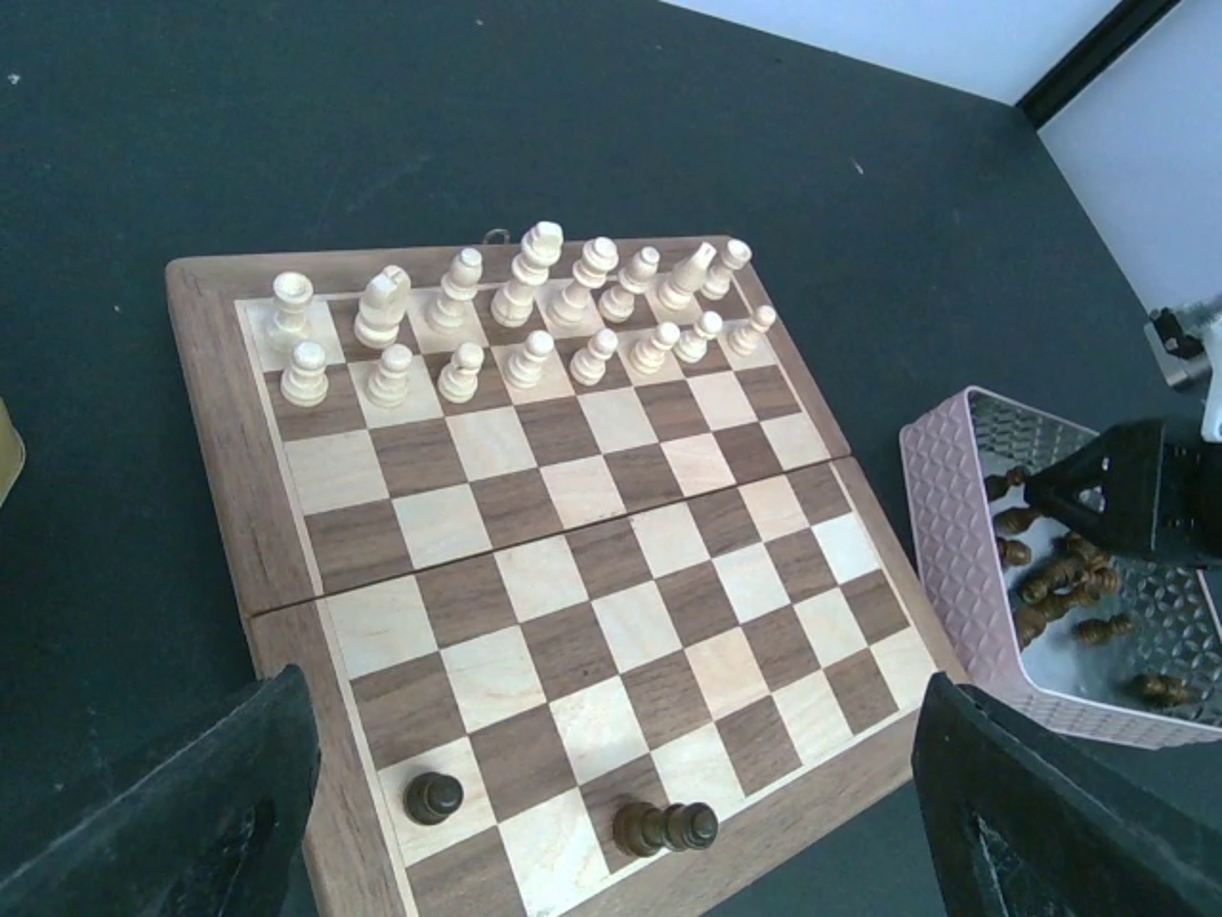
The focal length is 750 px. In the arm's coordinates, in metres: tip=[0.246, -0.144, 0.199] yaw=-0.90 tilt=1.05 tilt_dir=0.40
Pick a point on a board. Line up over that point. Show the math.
Board: pixel (566, 597)
Spot straight below the gripper: (387, 828)
Offset right in the picture ~ 0.053 m
Offset up in the picture ~ 0.083 m
Picture right, in the arm's axes = (cos(yaw), sin(yaw)) = (cos(-0.90), sin(-0.90)) = (0.622, -0.783)
Picture up, in the arm's axes = (-sin(yaw), cos(yaw)) = (0.783, 0.622)
Move = offset right * picture right + offset up * picture up = 0.053 * (0.622, -0.783) + 0.083 * (0.783, 0.622) = (0.098, 0.010) m
Target = tip + move = (0.246, -0.144) + (0.098, 0.010) = (0.344, -0.134) m
Length of the move = sqrt(0.098**2 + 0.010**2) = 0.099 m
Already lined up (within 0.02 m)? 0.099 >= 0.02, so no
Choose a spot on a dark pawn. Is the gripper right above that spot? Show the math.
Dark pawn: pixel (434, 793)
Spot straight below the gripper: (387, 828)
Offset right in the picture ~ 0.008 m
Offset up in the picture ~ 0.008 m
Picture right, in the arm's axes = (cos(yaw), sin(yaw)) = (cos(-0.90), sin(-0.90)) = (0.622, -0.783)
Picture up, in the arm's axes = (-sin(yaw), cos(yaw)) = (0.783, 0.622)
Move = offset right * picture right + offset up * picture up = 0.008 * (0.622, -0.783) + 0.008 * (0.783, 0.622) = (0.011, -0.001) m
Target = tip + move = (0.246, -0.144) + (0.011, -0.001) = (0.257, -0.145) m
Length of the move = sqrt(0.011**2 + (-0.001)**2) = 0.011 m
Lined up (within 0.02 m)? 0.011 < 0.02, so yes
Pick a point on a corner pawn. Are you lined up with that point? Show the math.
Corner pawn: pixel (302, 383)
Spot straight below the gripper: (387, 828)
Offset right in the picture ~ -0.055 m
Offset up in the picture ~ 0.141 m
Picture right, in the arm's axes = (cos(yaw), sin(yaw)) = (cos(-0.90), sin(-0.90)) = (0.622, -0.783)
Picture up, in the arm's axes = (-sin(yaw), cos(yaw)) = (0.783, 0.622)
Move = offset right * picture right + offset up * picture up = -0.055 * (0.622, -0.783) + 0.141 * (0.783, 0.622) = (0.076, 0.131) m
Target = tip + move = (0.246, -0.144) + (0.076, 0.131) = (0.322, -0.013) m
Length of the move = sqrt(0.076**2 + 0.131**2) = 0.151 m
Lined up (within 0.02 m)? 0.151 >= 0.02, so no
